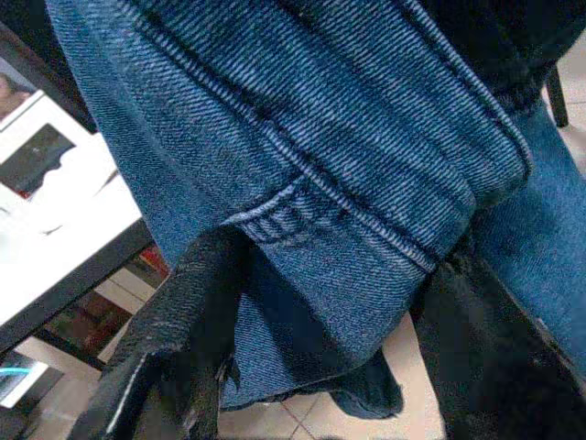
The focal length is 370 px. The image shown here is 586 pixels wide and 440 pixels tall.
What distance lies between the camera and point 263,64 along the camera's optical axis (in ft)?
0.21

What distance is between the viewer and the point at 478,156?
7.0 centimetres

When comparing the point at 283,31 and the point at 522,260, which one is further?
the point at 522,260

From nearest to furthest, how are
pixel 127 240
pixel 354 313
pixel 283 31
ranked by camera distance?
1. pixel 283 31
2. pixel 354 313
3. pixel 127 240

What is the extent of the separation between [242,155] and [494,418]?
63mm

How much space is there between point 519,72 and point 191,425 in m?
0.10

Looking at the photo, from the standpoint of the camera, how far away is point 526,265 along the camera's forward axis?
9.5 cm

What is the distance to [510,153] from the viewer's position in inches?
2.73

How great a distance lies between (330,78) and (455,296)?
0.154 ft

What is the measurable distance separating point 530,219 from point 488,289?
0.123 feet

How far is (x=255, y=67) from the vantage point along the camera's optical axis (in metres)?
0.06

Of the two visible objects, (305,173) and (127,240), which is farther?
(127,240)

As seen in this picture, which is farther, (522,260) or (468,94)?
(522,260)

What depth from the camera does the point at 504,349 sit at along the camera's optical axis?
0.06 m

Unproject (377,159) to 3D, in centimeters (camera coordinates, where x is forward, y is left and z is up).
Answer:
(6.8, -1.5, 1.2)

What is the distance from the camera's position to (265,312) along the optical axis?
0.326ft

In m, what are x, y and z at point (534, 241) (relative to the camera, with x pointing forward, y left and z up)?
(0.094, -0.061, -0.004)

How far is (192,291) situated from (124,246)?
197 mm

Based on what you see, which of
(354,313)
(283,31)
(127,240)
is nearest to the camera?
(283,31)

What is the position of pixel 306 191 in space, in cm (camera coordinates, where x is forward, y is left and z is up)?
(7.0, -0.2, 0.6)

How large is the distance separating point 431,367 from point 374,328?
0.049 ft

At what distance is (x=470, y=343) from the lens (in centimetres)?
6.6

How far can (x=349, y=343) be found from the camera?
0.09 meters
